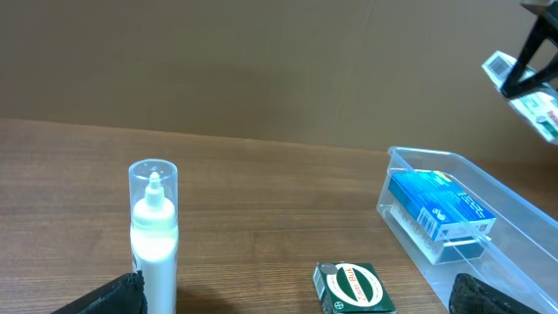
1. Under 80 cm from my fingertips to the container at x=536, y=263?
Yes.
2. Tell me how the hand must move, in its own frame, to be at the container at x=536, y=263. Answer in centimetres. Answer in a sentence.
The gripper should go 28 cm to the right, 18 cm down and 22 cm forward.
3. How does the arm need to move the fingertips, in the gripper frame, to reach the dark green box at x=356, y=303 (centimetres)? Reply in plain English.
Looks like 5 cm to the right, 16 cm down and 14 cm forward.
